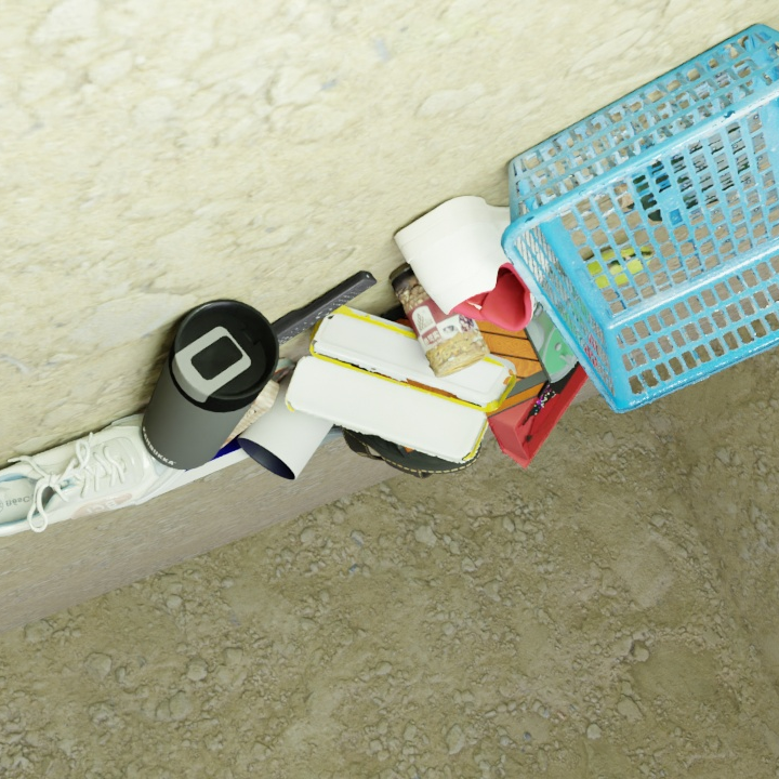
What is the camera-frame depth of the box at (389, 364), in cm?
98.2
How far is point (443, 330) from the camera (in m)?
0.893
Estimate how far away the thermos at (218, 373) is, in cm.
87.6
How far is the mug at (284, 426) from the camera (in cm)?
112.4
